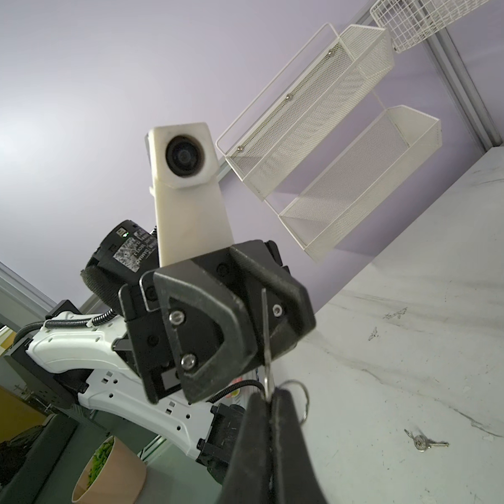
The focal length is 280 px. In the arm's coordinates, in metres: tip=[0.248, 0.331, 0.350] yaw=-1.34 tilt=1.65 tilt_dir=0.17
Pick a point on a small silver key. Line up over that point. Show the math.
Small silver key: pixel (422, 442)
Going straight down, the gripper lands: below the image
Offset right in the image ≈ -0.023 m
Offset up in the image ≈ 0.178 m
Image right, in the arm's axes = (cos(yaw), sin(yaw)) = (cos(-1.34), sin(-1.34)) = (0.229, -0.973)
Image up, in the arm's axes = (-sin(yaw), cos(yaw)) = (0.973, 0.229)
Move = offset right × image right + offset up × image up = -0.023 × (0.229, -0.973) + 0.178 × (0.973, 0.229) = (0.168, 0.063) m
New position = tip + move = (0.248, 0.331) + (0.168, 0.063) = (0.416, 0.394) m
Length of the move = √(0.168² + 0.063²) = 0.179 m
Lined up already (within 0.02 m)? 0.179 ≥ 0.02, so no
